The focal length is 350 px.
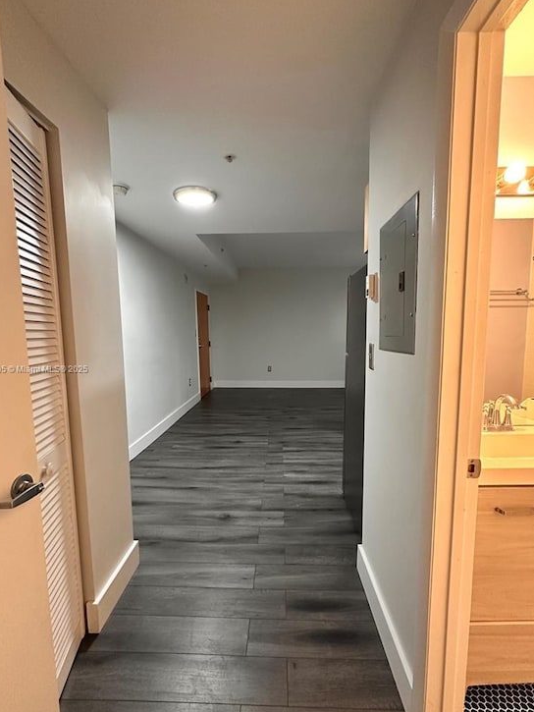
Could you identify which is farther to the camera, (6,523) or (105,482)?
(105,482)

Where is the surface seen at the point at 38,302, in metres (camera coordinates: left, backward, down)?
(0.82, -1.28, -0.19)

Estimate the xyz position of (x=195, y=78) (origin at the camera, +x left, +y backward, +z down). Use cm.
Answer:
(29, -148, -113)

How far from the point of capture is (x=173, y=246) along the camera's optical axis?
169 inches

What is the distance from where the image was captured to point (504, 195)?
1.61 m

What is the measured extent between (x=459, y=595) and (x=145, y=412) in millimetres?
3575

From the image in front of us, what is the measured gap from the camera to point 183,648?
144 cm

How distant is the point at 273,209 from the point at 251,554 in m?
2.58

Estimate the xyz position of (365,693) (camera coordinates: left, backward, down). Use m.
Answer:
(-0.37, -1.24, 1.25)

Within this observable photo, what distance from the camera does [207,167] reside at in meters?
2.24

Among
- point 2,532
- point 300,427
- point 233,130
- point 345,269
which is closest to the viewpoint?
point 2,532

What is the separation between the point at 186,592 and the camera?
69.4 inches

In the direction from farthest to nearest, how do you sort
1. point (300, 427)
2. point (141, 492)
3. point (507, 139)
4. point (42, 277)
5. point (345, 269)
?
point (345, 269) > point (300, 427) > point (141, 492) > point (507, 139) > point (42, 277)

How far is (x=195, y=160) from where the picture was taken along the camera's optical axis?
7.06 feet

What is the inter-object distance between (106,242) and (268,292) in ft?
19.7

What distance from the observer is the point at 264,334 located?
7.73 meters

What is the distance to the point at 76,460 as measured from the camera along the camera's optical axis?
1458mm

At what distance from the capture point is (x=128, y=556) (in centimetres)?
185

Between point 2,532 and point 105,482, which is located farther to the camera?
point 105,482

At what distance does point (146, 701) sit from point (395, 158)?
7.30 feet

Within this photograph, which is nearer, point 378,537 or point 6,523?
point 6,523

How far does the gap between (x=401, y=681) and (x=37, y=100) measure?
242cm

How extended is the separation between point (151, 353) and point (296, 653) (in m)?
3.45
